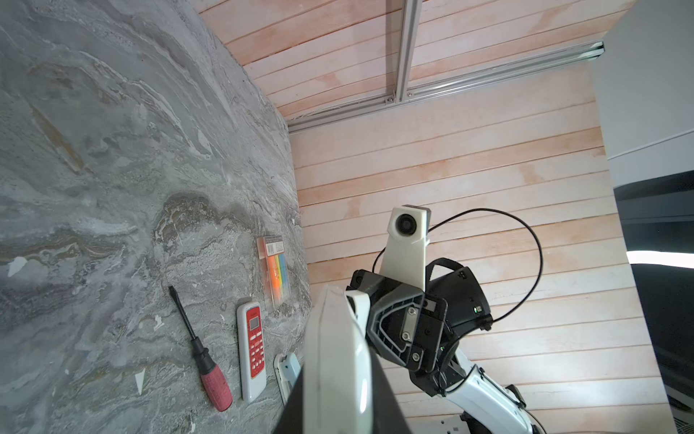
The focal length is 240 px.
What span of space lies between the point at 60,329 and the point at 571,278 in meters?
1.046

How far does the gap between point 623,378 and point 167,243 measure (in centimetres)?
114.5

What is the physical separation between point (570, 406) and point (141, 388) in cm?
103.7

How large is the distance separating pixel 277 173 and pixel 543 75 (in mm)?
861

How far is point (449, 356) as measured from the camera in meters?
0.310

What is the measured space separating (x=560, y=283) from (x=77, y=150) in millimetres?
1044

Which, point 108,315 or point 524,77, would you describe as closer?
point 108,315

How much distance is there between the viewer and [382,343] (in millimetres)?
194

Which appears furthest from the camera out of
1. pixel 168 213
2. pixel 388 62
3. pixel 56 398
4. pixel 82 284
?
pixel 388 62

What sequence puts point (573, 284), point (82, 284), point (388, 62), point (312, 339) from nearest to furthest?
1. point (312, 339)
2. point (82, 284)
3. point (388, 62)
4. point (573, 284)

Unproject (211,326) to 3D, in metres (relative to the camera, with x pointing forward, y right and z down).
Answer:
(0.328, -0.172, 0.129)

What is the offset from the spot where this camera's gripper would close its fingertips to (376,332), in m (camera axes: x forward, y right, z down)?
(0.095, 0.029, 0.028)

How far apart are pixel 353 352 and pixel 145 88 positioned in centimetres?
36.6

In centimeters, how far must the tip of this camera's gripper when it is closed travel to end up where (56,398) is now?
22.3

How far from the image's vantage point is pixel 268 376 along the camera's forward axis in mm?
446

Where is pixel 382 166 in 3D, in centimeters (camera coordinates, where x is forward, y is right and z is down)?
(81.2, 14.4, -17.7)

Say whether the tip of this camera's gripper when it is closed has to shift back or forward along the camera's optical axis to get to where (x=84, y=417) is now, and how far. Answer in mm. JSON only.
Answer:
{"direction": "forward", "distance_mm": 89}

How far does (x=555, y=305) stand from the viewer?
72.0cm

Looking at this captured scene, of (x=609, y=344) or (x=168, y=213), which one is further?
(x=609, y=344)

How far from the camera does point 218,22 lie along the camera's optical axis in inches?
17.96

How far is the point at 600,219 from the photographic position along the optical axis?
713 millimetres

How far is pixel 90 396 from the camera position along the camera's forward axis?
190mm

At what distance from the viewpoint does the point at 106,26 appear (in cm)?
24.9

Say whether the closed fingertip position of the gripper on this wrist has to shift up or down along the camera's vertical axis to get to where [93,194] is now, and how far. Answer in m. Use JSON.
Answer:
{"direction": "up", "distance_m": 0.076}

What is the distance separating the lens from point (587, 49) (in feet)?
2.326

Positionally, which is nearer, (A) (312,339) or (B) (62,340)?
(A) (312,339)

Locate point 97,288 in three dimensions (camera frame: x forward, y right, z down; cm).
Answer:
(20.6, -20.5, 5.1)
